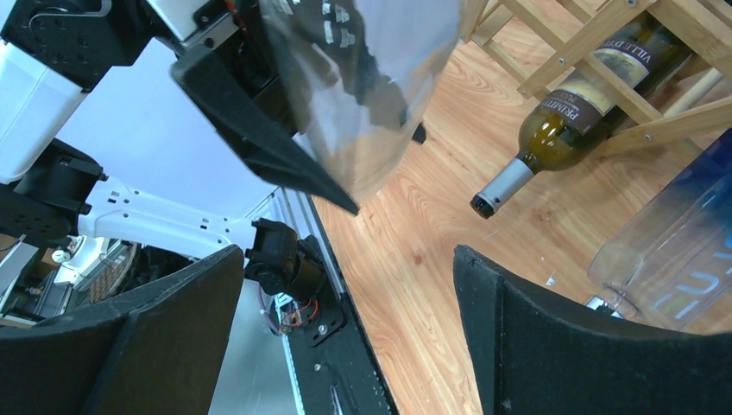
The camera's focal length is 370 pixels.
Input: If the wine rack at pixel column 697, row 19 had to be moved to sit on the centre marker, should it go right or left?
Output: left
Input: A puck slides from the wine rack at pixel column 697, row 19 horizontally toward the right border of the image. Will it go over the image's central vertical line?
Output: no
